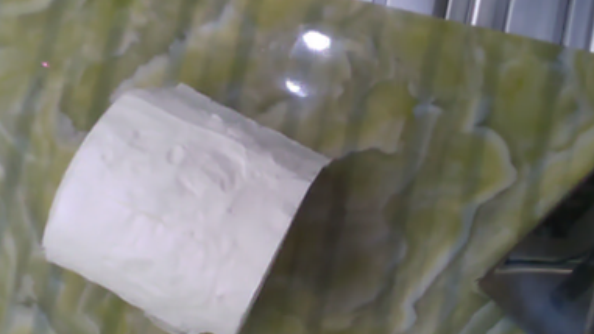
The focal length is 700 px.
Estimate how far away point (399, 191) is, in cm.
44.5
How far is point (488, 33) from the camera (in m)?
0.460
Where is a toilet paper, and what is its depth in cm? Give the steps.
Pixel: (181, 192)
Opposite edges: (77, 154), (271, 257)
Size in the image = √((271 - 77)² + (257 - 154)²) = 220 px
True size ≈ 10.6 cm
Distance = focal length × true size / size in the image = 700 × 10.6 / 220 = 33.7 cm
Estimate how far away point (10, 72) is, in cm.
44.1
